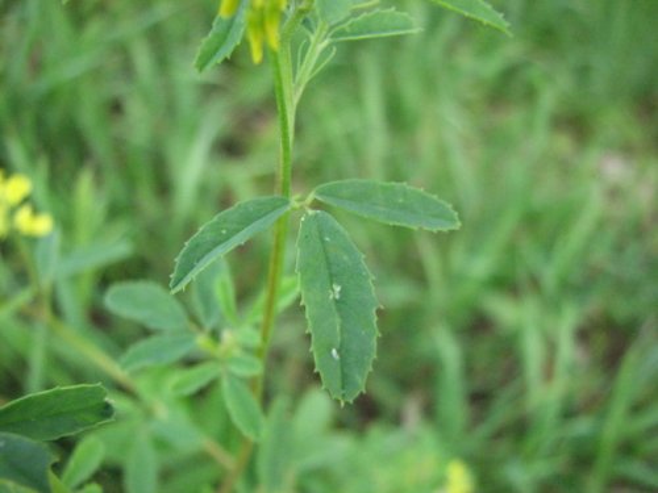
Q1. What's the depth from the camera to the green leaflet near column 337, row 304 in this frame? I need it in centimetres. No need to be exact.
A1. 15

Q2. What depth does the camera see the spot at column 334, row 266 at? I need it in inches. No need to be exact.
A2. 6

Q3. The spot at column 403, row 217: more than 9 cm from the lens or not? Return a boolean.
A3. true

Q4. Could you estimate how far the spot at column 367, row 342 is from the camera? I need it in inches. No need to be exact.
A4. 6

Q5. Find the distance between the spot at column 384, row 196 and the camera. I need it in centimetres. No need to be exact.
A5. 16

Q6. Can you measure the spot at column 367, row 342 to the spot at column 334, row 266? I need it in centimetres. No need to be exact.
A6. 1

